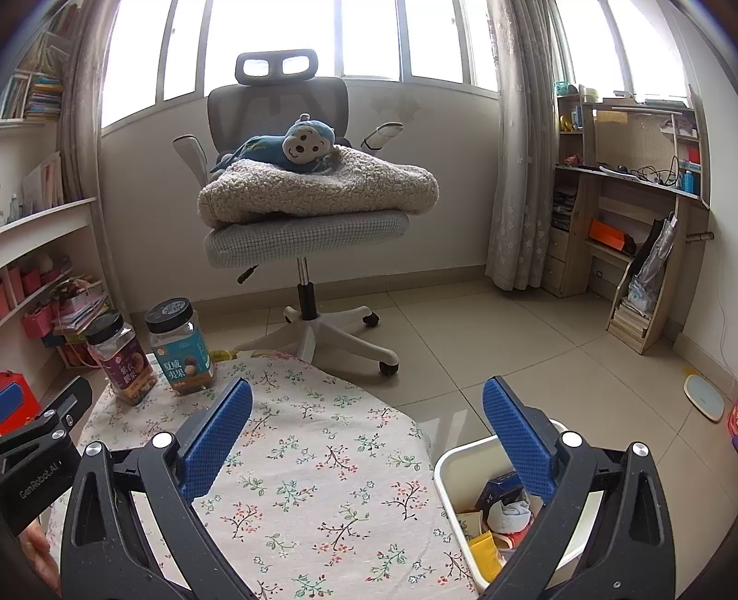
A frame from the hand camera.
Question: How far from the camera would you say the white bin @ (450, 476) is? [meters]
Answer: 0.341m

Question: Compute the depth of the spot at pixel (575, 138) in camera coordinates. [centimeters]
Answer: 118.4cm

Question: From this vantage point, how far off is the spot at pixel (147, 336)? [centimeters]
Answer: 109.4cm

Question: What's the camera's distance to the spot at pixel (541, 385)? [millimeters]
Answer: 782mm

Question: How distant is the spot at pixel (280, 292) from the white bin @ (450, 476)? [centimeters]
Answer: 119.0cm

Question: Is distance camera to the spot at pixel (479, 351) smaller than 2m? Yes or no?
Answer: yes

